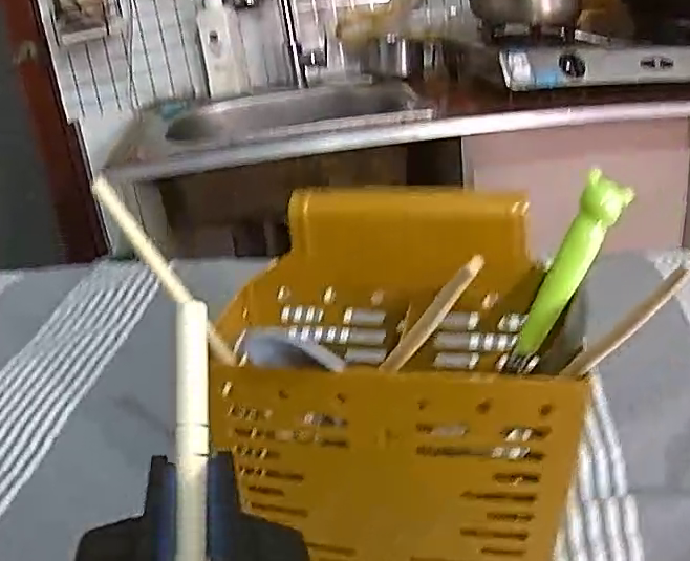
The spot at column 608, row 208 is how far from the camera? 9.7in
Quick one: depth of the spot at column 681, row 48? 43.9in
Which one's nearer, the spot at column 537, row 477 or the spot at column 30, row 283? the spot at column 537, row 477
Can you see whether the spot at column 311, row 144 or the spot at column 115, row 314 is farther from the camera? the spot at column 311, row 144
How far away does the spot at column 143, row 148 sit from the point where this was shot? 41.7in
